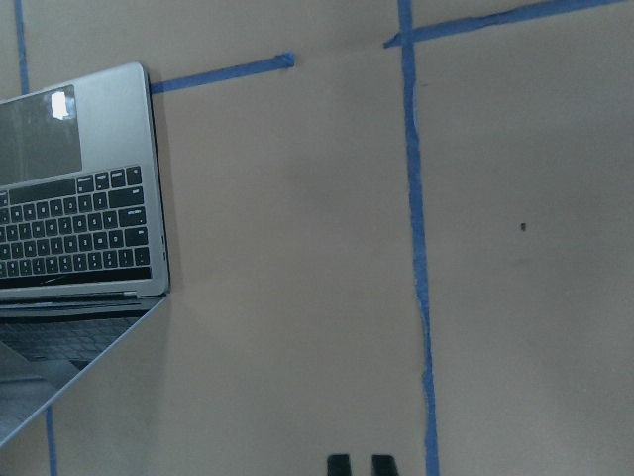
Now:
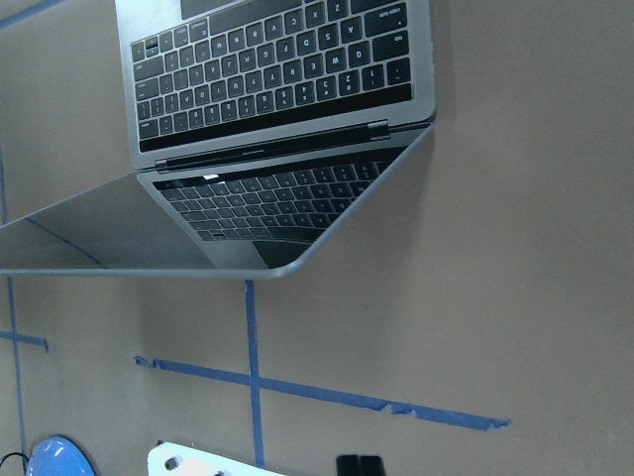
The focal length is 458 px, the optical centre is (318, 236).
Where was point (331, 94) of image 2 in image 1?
[98, 266]
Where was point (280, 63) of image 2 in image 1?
[62, 236]
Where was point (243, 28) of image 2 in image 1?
[33, 203]
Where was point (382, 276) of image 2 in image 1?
[142, 407]
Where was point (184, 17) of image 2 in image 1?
out of view
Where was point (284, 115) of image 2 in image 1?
[66, 277]
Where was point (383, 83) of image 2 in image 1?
[133, 263]
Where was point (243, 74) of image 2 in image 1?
[35, 240]
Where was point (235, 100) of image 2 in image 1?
[29, 260]
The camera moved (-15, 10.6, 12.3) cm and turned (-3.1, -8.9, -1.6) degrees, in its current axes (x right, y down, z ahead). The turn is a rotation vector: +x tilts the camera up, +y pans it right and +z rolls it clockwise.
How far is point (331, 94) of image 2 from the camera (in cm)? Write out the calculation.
Match in image 1: (98, 266)
Lens distortion: small
Without the rotation = (98, 266) rotated by (3.1, 8.9, 1.6) degrees = (180, 235)
Disparity in x = 180 - 331 = -151 px
Pixels from centre = 180 - 318 = -138 px
Depth = (focal length * move right - pixels from centre * move ahead) / disparity = (458 * (-15) - (-138) * 12.3) / (-151) = (-6870 - (-1697.4)) / (-151) = -5172.6 / (-151) = 34.3 cm
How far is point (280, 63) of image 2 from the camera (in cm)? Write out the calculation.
Match in image 1: (62, 236)
Lens distortion: small
Without the rotation = (62, 236) rotated by (3.1, 8.9, 1.6) degrees = (149, 206)
Disparity in y = 206 - 63 = 143 px
Pixels from centre = 206 - 236 = -30 px
Depth = (focal length * move down - pixels from centre * move ahead) / disparity = (458 * 10.6 - (-30) * 12.3) / 143 = (4854.8 - (-369)) / 143 = 5223.8 / 143 = 36.5 cm
